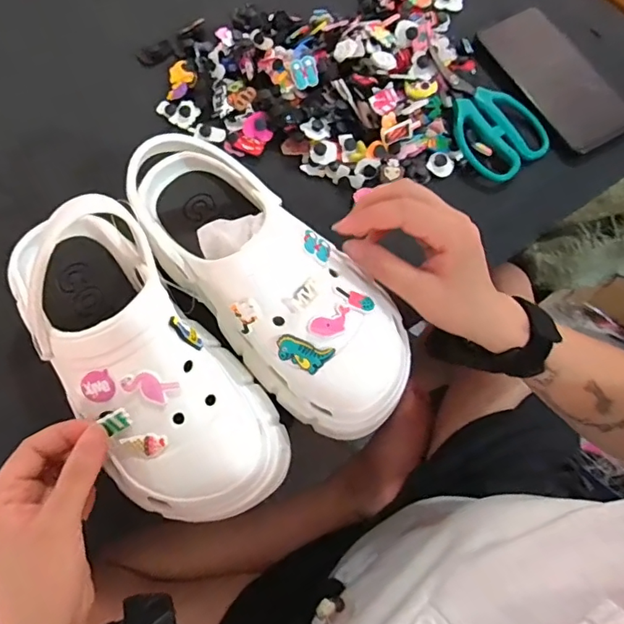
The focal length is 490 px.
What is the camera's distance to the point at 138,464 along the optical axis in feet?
1.00

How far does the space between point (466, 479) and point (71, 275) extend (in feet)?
1.72

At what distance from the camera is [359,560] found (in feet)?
1.72

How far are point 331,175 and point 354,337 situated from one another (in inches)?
7.54

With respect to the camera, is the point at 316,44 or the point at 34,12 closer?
the point at 316,44

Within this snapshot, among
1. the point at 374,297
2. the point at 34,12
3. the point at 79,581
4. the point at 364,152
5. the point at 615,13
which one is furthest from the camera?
the point at 615,13

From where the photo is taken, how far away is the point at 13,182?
457 millimetres

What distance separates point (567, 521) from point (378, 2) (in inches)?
19.68

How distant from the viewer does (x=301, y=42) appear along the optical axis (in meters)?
0.47

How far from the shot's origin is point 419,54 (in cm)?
46.2

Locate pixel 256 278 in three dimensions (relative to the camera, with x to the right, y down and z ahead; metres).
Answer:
(-0.034, -0.021, 0.302)

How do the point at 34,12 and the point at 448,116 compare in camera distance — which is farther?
the point at 34,12

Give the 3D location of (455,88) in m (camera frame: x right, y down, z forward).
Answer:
(0.133, -0.207, 0.455)

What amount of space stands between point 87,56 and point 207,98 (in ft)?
0.53

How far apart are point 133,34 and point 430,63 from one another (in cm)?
31.6

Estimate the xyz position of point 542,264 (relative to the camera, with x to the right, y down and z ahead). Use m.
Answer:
(0.367, -0.076, 0.784)

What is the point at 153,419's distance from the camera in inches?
11.89

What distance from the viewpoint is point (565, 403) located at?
384 mm

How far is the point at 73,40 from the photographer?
53.2 centimetres

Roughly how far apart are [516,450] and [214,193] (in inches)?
19.14

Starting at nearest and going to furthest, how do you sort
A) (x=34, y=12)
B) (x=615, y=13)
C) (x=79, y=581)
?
(x=79, y=581), (x=34, y=12), (x=615, y=13)

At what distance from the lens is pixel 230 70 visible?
48.4 cm

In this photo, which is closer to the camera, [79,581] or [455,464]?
[79,581]
